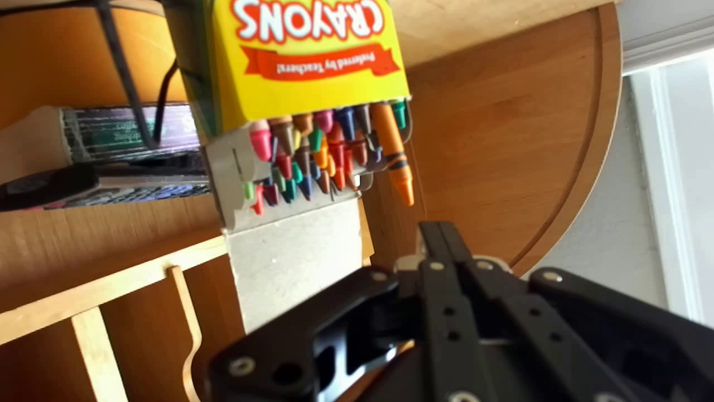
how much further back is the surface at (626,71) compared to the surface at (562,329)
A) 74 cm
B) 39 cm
B
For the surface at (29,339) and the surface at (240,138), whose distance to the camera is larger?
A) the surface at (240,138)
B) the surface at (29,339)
B
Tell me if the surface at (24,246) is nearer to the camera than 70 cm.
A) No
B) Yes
B
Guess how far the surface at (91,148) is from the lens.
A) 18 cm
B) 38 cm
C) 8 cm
A
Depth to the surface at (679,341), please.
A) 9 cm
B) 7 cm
A
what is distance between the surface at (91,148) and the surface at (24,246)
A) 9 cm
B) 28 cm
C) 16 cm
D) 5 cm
B
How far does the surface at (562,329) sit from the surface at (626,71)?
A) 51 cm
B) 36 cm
A
